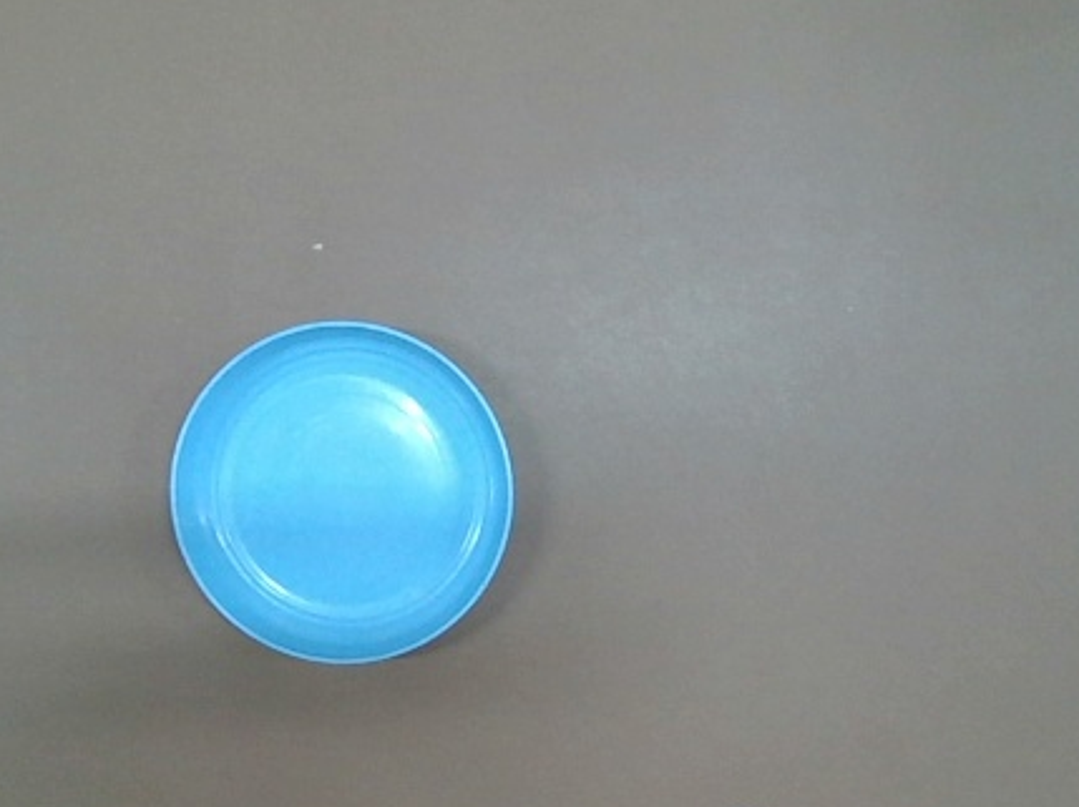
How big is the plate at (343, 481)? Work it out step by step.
Real size ≈ 19.7 cm
Edges: (342, 323), (342, 662)
Size in pixels = 662 - 323 = 339 px
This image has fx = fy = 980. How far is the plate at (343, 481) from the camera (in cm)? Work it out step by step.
Depth = focal length × real size / size in pixels = 980 × 19.7 / 339 = 56.9 cm
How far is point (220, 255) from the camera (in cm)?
57.1
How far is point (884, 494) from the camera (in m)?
0.575
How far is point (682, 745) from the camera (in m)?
0.587
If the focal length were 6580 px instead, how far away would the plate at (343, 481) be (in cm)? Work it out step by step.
Depth = focal length × real size / size in pixels = 6580 × 19.7 / 339 = 382.4 cm
